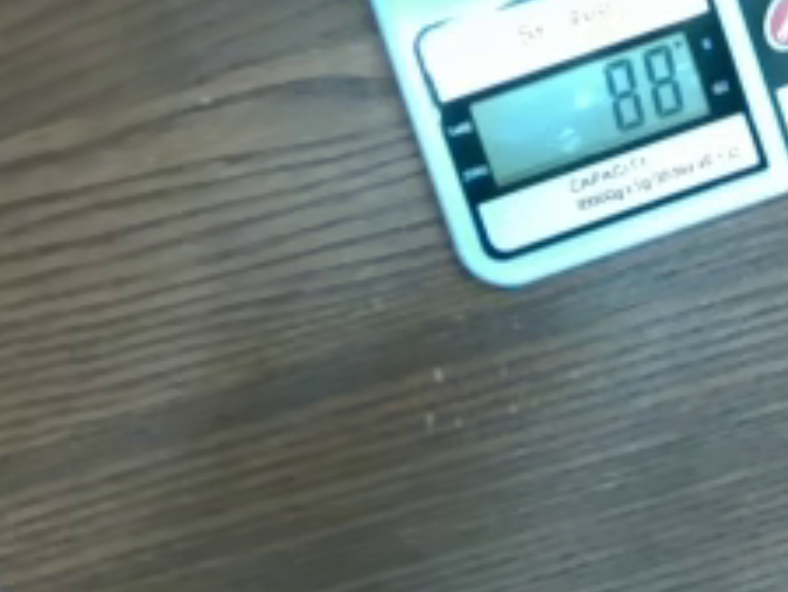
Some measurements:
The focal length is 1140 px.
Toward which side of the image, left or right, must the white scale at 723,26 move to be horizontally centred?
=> left
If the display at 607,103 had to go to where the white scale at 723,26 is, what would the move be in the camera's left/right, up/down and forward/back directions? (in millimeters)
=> right 26 mm, up 18 mm and forward 0 mm
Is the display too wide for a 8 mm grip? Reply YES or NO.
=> YES
